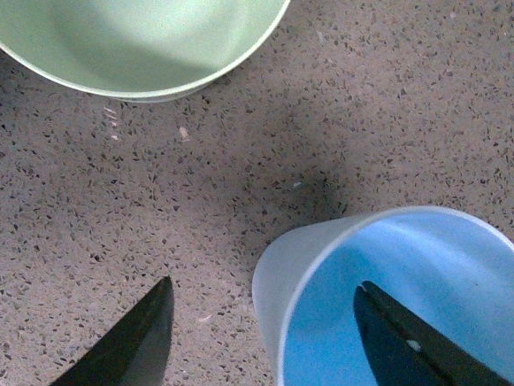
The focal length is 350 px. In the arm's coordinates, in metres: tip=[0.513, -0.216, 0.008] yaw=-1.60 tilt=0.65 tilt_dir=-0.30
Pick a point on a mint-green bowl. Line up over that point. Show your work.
Mint-green bowl: at (125, 43)
Spot straight below the gripper: (261, 291)
Error right in the picture ≈ -0.047 m
Error up in the picture ≈ 0.102 m
Picture right, in the arm's axes = (cos(yaw), sin(yaw)) = (cos(-1.60), sin(-1.60)) = (-0.029, -1.000)
Picture up, in the arm's axes = (-sin(yaw), cos(yaw)) = (1.000, -0.029)
Move = error right · picture right + error up · picture up = -0.047 · (-0.029, -1.000) + 0.102 · (1.000, -0.029) = (0.103, 0.044) m
Goal = tip + move = (0.513, -0.216) + (0.103, 0.044) = (0.616, -0.172) m
Length of the move = √(0.103² + 0.044²) = 0.112 m
Lined up already (within 0.02 m)? 0.112 ≥ 0.02, so no
